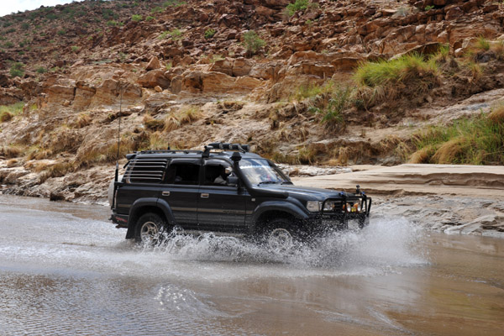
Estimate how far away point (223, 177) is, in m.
8.219
